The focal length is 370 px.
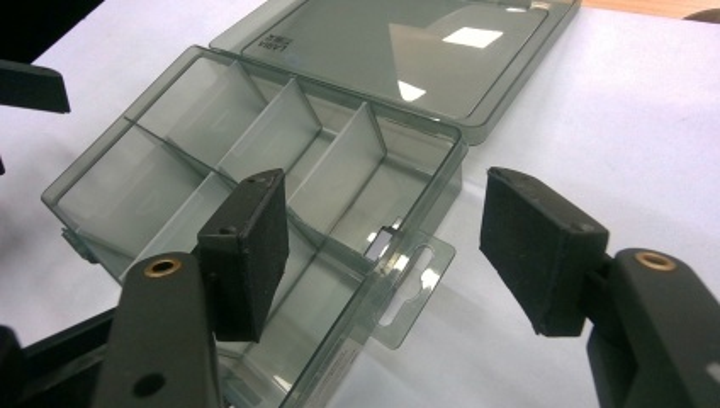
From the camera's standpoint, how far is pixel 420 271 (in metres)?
0.132

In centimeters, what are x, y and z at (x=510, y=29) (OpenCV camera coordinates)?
(9.1, -10.5, 22.2)

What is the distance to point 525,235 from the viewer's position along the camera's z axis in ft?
0.276

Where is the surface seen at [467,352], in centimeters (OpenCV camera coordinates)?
(4.3, 5.9, 14.7)

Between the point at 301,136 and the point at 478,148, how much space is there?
0.099 m

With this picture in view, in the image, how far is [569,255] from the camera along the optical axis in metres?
0.072

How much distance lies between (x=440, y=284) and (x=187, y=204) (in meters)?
0.121

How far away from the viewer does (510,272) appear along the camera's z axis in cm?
9.1

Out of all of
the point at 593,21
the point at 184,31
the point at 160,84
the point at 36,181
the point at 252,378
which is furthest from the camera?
the point at 184,31

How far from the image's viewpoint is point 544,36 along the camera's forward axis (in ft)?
0.684

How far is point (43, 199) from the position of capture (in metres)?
0.204

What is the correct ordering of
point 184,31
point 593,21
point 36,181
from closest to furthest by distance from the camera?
point 593,21 < point 36,181 < point 184,31

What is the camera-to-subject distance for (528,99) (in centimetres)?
19.6

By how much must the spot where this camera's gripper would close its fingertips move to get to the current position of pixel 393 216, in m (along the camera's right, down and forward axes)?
(0.008, 0.000, 0.072)

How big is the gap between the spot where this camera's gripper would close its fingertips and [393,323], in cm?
3.7

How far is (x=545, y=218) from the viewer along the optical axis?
7.6 centimetres

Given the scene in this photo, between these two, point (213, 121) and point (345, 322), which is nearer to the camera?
point (345, 322)

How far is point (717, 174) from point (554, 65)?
9.1 cm

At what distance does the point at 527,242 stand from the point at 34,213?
0.337 meters

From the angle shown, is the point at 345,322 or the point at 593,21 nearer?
the point at 345,322

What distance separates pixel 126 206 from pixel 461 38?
0.220 metres

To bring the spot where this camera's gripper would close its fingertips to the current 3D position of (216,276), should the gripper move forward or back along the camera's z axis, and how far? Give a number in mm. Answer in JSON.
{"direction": "back", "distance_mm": 40}

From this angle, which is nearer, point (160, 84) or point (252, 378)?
point (252, 378)

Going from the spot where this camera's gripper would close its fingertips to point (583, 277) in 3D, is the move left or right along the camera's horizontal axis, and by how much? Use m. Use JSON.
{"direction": "right", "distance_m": 0.036}

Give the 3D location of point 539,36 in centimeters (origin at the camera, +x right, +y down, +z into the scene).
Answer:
(10.3, -9.6, 21.0)

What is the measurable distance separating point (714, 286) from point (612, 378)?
0.359ft

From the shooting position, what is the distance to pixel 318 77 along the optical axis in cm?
22.7
